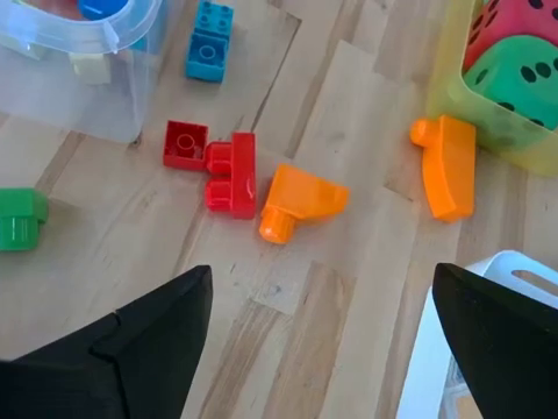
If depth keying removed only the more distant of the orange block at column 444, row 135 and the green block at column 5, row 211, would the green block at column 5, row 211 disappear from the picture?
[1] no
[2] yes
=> [1]
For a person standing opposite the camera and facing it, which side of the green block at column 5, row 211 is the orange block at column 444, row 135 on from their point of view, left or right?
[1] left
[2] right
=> [1]
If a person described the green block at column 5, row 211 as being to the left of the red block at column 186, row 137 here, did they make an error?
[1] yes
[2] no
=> [2]
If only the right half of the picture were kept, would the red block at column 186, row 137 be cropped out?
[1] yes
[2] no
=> [1]
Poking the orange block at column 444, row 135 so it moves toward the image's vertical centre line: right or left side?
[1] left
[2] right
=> [2]
